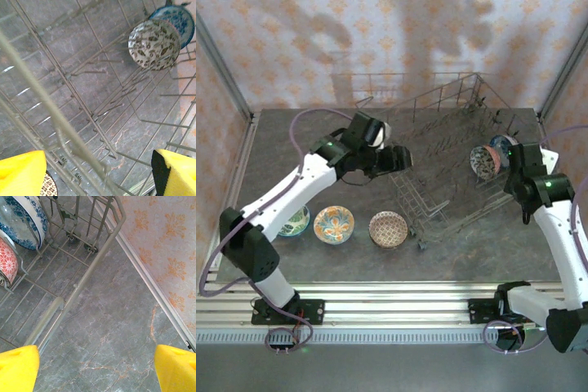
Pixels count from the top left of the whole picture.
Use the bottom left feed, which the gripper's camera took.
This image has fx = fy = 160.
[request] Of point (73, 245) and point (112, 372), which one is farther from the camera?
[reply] point (73, 245)
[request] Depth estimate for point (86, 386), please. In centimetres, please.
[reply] 29.7
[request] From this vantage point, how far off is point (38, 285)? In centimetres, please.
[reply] 32.8
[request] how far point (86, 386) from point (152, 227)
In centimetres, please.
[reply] 36.1
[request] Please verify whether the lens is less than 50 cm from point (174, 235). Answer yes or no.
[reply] yes
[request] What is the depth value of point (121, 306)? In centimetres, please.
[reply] 35.1
